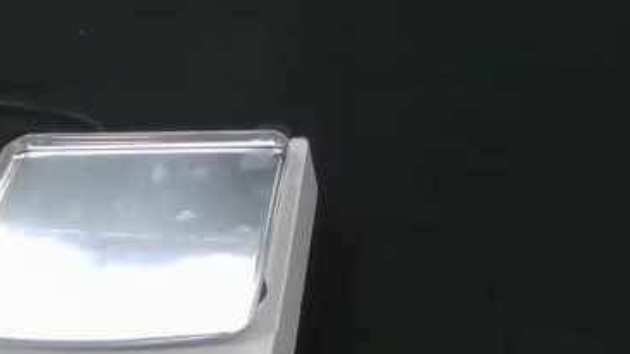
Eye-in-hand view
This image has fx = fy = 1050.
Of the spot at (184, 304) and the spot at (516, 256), the spot at (184, 304) is higher.
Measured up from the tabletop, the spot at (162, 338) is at 3 inches.
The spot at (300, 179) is 2 inches above the tabletop.
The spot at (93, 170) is 3 inches above the tabletop.
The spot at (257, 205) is 3 inches above the tabletop.
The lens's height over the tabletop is 21 inches.
